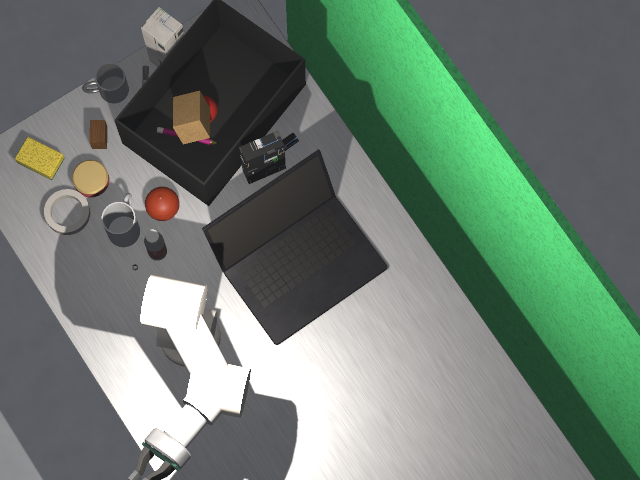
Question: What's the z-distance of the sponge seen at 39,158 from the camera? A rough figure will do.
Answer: 4.1 metres

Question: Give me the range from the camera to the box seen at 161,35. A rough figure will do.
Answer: 4.0 metres

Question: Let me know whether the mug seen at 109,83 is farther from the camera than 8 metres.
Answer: no

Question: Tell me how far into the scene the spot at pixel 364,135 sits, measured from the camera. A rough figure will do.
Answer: 4.6 metres

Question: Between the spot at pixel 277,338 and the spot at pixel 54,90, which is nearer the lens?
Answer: the spot at pixel 277,338

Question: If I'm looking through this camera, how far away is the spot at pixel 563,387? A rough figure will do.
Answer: 4.2 metres

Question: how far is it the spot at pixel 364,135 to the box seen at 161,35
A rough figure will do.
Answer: 0.8 metres

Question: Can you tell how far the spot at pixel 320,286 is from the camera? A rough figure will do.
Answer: 4.0 metres

